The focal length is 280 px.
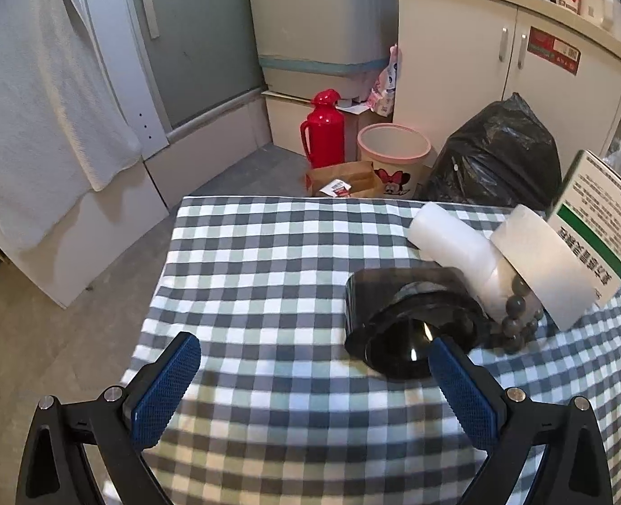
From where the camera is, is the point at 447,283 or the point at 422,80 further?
the point at 422,80

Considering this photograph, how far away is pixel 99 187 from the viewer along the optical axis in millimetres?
672

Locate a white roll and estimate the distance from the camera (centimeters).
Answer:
(453, 242), 15.1 centimeters

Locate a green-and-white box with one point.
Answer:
(604, 213)

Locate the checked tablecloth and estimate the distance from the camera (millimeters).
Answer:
(257, 271), 176 millimeters

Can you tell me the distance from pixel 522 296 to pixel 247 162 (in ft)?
3.966

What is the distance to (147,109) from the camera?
2.426 feet

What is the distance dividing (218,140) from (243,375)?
1.107 meters

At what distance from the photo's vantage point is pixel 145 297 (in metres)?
0.789

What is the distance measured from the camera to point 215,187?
1.087 meters

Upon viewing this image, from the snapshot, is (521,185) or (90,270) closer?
(521,185)

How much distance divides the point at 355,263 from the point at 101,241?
3.353ft

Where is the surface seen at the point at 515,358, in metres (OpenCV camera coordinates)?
(0.123, 0.063, 0.124)

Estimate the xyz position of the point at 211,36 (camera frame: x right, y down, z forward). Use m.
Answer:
(-0.366, -0.792, 0.743)

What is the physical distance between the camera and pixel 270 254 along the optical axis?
0.181m

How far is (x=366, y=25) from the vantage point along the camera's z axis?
0.627 meters

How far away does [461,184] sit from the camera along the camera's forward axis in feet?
2.069

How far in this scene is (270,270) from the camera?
0.175 metres

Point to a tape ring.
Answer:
(543, 269)

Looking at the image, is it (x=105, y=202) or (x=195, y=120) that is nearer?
(x=105, y=202)

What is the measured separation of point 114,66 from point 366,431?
3.344 feet
